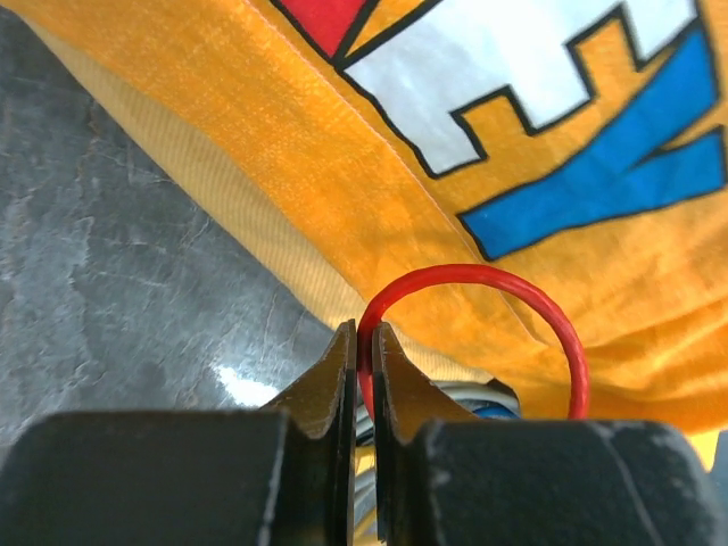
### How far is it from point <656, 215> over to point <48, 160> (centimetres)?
about 21.3 centimetres

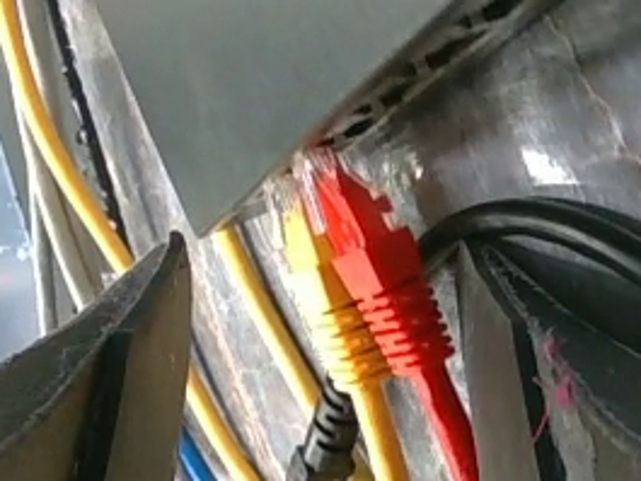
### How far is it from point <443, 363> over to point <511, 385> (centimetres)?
about 4.3 centimetres

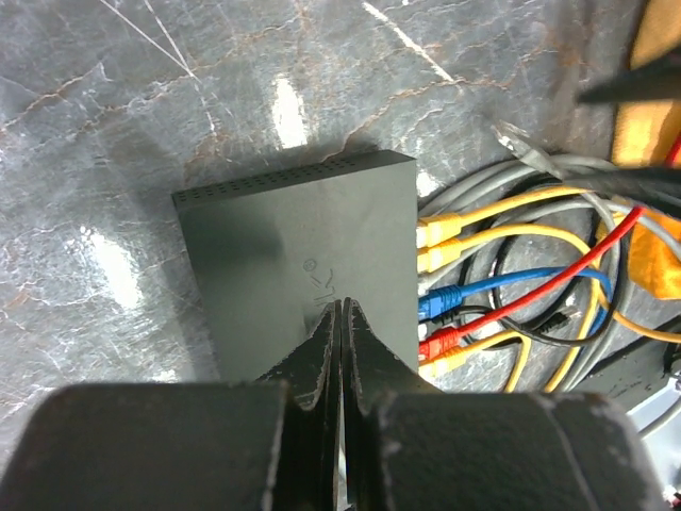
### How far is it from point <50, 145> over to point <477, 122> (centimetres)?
about 19.2 centimetres

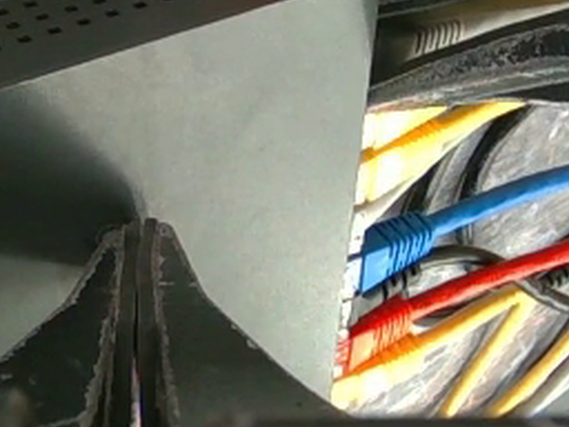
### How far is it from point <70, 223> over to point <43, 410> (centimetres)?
about 6.7 centimetres

